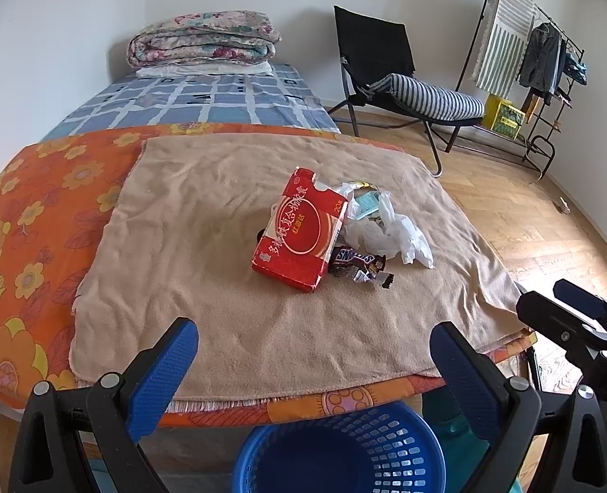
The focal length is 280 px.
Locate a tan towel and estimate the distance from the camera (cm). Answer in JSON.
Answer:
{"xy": [228, 301], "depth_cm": 30.1}

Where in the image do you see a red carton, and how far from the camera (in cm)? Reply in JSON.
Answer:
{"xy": [301, 237], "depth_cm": 33.5}

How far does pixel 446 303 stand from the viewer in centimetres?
35.5

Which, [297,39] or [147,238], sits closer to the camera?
[147,238]

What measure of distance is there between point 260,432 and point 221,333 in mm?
122

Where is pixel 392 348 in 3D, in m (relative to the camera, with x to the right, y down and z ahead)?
(0.101, 0.118, 0.297)

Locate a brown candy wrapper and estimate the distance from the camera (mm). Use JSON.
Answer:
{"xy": [358, 264], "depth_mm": 335}

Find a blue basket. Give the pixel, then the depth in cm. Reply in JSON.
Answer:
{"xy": [346, 470], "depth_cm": 40.6}

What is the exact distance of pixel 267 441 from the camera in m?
0.337

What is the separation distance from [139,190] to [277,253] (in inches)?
10.59

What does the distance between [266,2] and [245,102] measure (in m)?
1.122

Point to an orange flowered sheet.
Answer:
(22, 228)

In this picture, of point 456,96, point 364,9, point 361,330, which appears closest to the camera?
point 361,330

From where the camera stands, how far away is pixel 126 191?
389mm

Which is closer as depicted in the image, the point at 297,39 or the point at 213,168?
the point at 213,168

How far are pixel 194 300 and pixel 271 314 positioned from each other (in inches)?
3.44

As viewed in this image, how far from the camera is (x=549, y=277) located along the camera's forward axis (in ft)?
3.184

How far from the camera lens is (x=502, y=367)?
62.0 centimetres

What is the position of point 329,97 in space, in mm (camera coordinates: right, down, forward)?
(182, -1067, 1820)

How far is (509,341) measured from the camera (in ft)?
1.098

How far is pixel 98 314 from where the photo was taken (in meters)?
0.249

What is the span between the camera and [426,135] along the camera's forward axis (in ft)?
6.091

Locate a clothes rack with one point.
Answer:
(552, 20)
